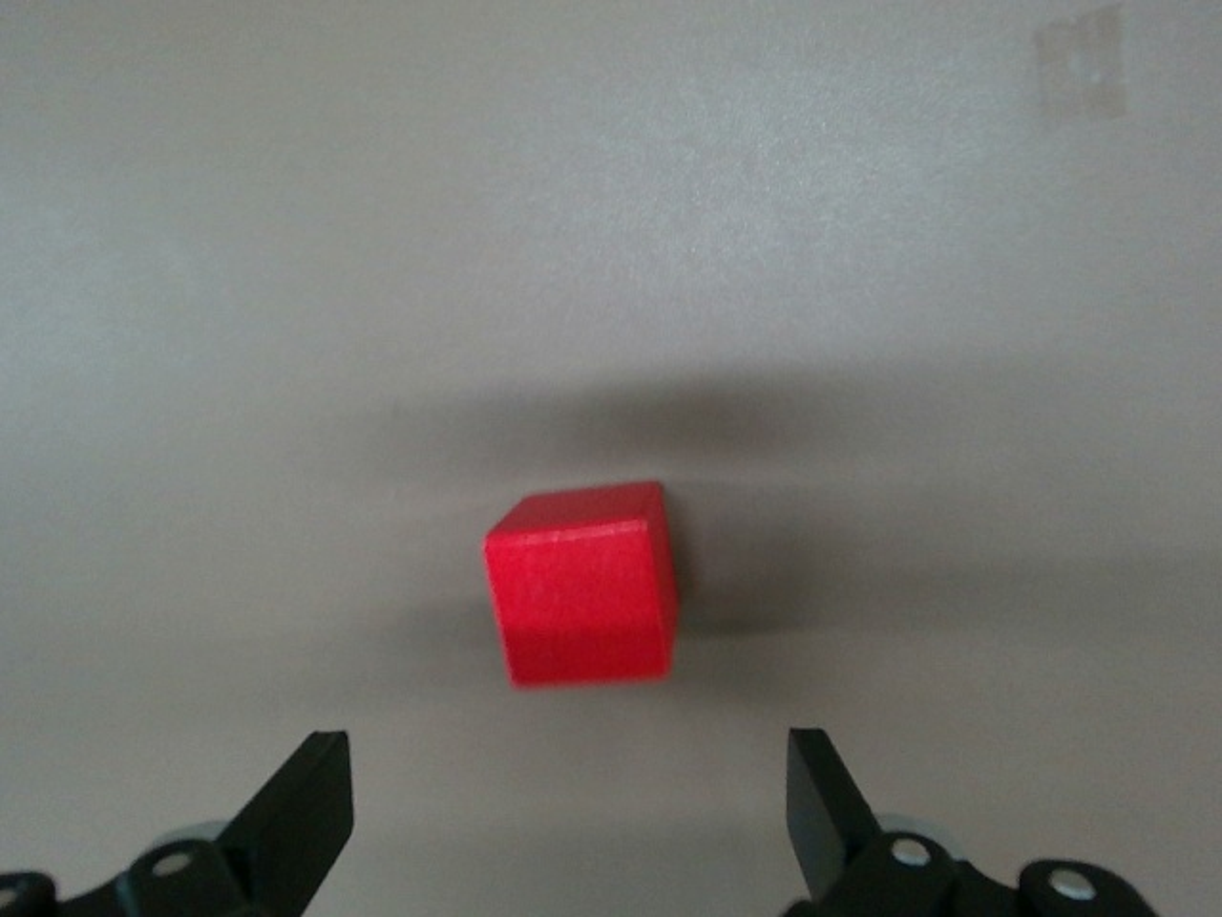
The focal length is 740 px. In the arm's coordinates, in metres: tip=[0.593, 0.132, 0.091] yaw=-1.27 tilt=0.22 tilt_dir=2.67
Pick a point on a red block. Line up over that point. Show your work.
Red block: at (579, 558)
Where the gripper would land: (605, 646)
Error right in the picture ~ -0.007 m
Error up in the picture ~ 0.026 m
Picture right, in the arm's axes = (cos(yaw), sin(yaw)) = (cos(-1.27), sin(-1.27)) = (0.296, -0.955)
Picture up, in the arm's axes = (-sin(yaw), cos(yaw)) = (0.955, 0.296)
Move = error right * picture right + error up * picture up = -0.007 * (0.296, -0.955) + 0.026 * (0.955, 0.296) = (0.023, 0.014) m
Goal = tip + move = (0.593, 0.132) + (0.023, 0.014) = (0.616, 0.146) m
Distance to move = sqrt(0.023**2 + 0.014**2) = 0.027 m
Already lined up (within 0.02 m)? 0.027 >= 0.02, so no
